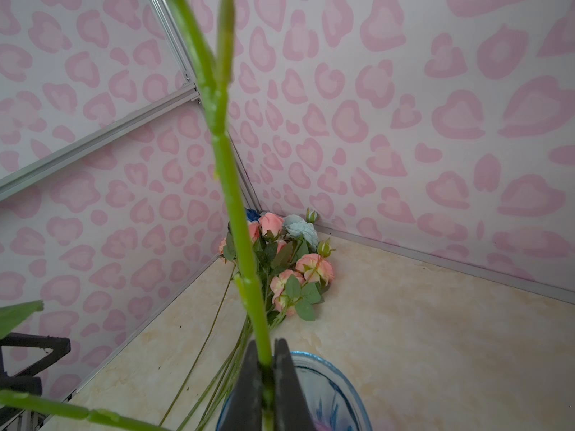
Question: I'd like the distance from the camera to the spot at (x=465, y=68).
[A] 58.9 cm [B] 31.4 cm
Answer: B

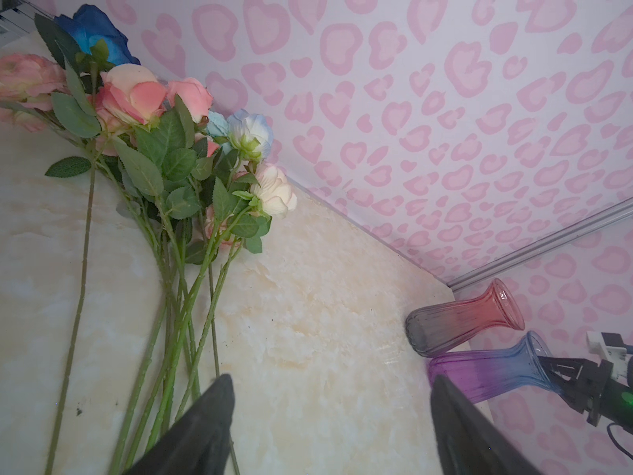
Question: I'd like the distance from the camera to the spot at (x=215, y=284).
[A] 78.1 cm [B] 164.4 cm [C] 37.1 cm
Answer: C

